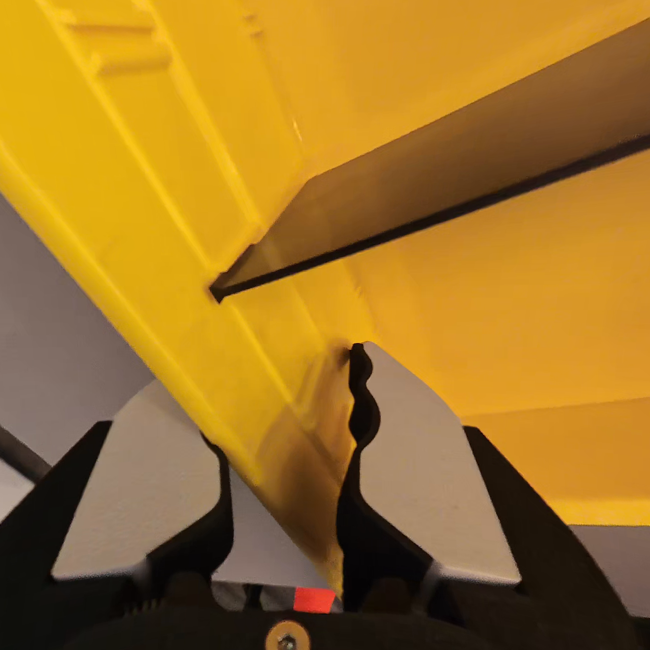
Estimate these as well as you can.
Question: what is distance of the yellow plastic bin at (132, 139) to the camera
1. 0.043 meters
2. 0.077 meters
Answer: 2

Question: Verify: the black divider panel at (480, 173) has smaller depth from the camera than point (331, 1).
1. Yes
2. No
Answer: 1

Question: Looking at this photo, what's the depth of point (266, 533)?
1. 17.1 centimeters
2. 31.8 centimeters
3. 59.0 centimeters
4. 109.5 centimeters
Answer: 2

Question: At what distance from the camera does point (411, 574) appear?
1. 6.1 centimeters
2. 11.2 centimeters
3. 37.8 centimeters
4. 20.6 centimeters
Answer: 1

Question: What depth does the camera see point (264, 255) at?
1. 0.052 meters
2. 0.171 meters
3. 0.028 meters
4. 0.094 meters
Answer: 4

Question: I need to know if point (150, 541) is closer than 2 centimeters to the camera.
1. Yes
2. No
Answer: 2

